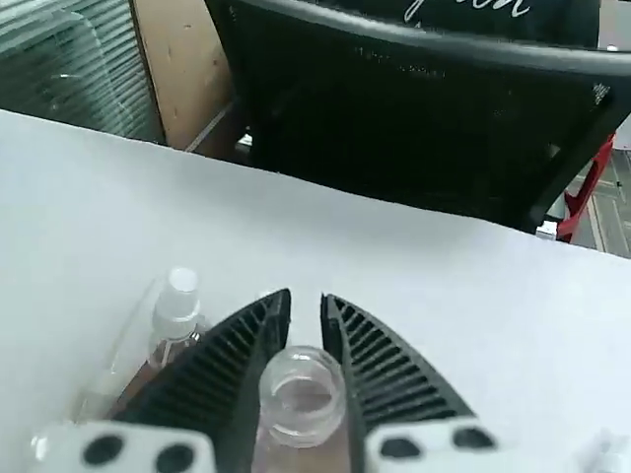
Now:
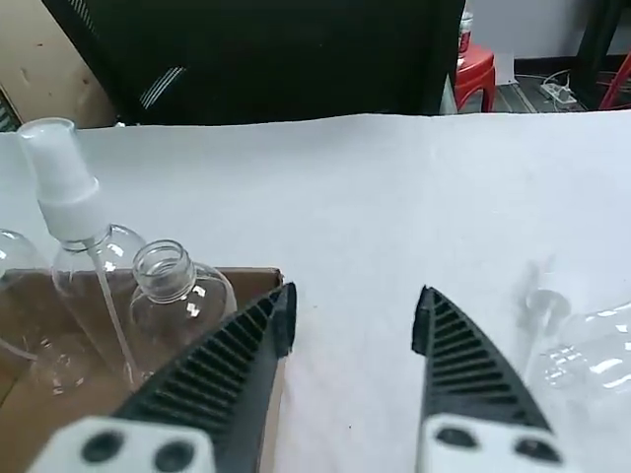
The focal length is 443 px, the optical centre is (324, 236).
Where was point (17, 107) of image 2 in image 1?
[156, 80]
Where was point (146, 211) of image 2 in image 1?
[269, 265]
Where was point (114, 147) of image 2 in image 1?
[251, 187]
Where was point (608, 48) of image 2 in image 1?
out of view
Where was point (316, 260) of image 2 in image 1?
hidden
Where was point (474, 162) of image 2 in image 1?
[570, 300]
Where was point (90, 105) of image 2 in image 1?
[214, 85]
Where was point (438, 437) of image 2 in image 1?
on the gripper
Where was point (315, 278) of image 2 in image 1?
hidden
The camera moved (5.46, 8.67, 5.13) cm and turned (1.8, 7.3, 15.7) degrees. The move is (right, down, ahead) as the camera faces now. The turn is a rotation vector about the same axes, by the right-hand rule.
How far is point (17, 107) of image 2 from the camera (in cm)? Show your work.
In image 1: (156, 80)
Lens distortion: small
With the camera's turn undone = (156, 80) rotated by (-1.8, -7.3, -15.7) degrees = (53, 148)
Shift in y = 148 − 107 = 41 px
Pixels from centre = 148 − 236 = -88 px
Depth = (focal length × move down − pixels from centre × move ahead) / shift = (443 × 8.67 − (-88) × 5.13) / 41 = (3840.81 − (-451.44)) / 41 = 4292.25 / 41 = 104.7 cm
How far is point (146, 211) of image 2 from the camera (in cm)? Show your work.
In image 1: (269, 265)
Lens distortion: small
With the camera's turn undone = (269, 265) rotated by (-1.8, -7.3, -15.7) degrees = (223, 302)
Shift in y = 302 − 211 = 91 px
Pixels from centre = 302 − 236 = 66 px
Depth = (focal length × move down − pixels from centre × move ahead) / shift = (443 × 8.67 − 66 × 5.13) / 91 = (3840.81 − 338.58) / 91 = 3502.23 / 91 = 38.5 cm
